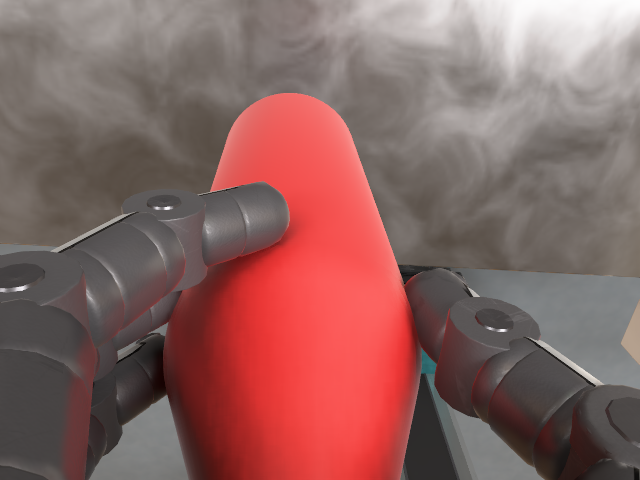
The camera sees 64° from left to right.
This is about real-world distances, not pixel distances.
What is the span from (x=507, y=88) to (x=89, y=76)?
0.32 m

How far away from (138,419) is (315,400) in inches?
73.21

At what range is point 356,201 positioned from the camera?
155mm

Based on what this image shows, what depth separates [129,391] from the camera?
0.12 metres

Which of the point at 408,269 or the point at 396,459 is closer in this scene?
the point at 396,459

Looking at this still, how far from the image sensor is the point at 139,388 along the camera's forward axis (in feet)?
0.41

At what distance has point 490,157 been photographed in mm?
427

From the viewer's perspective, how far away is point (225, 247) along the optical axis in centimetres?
10.7

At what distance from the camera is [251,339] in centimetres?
10.2

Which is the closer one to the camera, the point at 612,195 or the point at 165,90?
the point at 165,90

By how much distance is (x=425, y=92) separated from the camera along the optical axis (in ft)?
1.32

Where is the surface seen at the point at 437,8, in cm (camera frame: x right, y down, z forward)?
(8.5, -16.8, 37.4)

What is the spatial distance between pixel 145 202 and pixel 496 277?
5.097 ft

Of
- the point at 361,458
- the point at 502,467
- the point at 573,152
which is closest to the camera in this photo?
the point at 361,458

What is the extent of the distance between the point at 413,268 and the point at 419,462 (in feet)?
1.75

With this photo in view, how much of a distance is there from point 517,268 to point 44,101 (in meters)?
0.42

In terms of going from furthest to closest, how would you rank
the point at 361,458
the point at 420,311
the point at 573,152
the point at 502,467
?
the point at 502,467 > the point at 573,152 > the point at 420,311 > the point at 361,458

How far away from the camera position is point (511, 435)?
0.10m

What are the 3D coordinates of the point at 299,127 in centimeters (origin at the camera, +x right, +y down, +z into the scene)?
(-0.8, -4.4, 20.0)

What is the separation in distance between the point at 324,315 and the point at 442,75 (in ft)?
1.10

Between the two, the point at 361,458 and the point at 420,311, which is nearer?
the point at 361,458

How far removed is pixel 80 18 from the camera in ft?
1.21

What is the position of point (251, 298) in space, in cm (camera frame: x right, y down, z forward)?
(-1.4, 1.2, 10.8)
